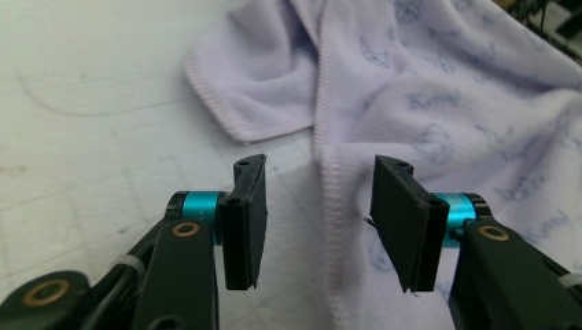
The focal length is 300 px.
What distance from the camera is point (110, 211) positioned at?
0.11 m

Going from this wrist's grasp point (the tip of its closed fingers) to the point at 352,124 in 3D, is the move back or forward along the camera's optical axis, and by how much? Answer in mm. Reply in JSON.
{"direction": "forward", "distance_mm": 54}

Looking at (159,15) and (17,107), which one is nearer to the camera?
(17,107)

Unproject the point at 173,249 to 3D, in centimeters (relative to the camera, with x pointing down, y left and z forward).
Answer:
(1.8, 2.5, 6.2)

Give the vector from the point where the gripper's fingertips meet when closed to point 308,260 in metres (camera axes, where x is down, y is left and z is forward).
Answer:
(0.029, 0.003, 0.000)

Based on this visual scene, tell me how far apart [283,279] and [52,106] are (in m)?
0.12

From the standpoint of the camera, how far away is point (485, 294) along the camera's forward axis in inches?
2.28

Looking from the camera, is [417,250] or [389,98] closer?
[417,250]

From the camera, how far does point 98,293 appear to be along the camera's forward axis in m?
0.06

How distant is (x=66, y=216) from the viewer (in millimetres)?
104

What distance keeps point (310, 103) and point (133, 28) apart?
11.4 centimetres

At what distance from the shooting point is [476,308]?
64 millimetres

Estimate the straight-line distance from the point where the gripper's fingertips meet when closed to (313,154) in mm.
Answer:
43

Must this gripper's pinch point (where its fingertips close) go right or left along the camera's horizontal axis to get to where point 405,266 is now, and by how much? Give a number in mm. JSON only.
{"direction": "right", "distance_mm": 21}

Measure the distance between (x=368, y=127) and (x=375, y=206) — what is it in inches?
2.89

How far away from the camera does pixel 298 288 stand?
11.2 cm

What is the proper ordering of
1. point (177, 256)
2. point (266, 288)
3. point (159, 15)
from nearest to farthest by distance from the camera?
point (177, 256) → point (266, 288) → point (159, 15)

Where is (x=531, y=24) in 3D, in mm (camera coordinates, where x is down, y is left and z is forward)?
(-1173, -2003, 2464)

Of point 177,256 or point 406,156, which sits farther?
point 406,156

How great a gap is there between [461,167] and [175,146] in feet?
0.47

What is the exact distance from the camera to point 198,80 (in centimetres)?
15.0

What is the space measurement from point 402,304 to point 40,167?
5.53 inches

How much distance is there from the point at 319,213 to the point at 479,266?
0.237 feet

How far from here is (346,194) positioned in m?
0.12

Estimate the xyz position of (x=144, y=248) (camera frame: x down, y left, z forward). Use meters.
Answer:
(0.019, 0.034, 0.069)

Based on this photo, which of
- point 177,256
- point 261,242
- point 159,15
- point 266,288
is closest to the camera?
point 177,256

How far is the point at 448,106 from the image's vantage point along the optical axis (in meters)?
0.17
